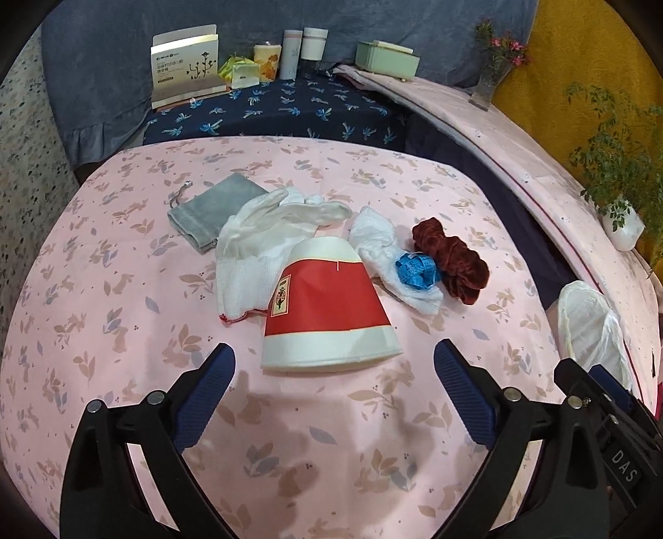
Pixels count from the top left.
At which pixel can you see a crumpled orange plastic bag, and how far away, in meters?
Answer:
Crumpled orange plastic bag not visible.
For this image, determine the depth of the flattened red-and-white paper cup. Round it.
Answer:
0.15 meters.
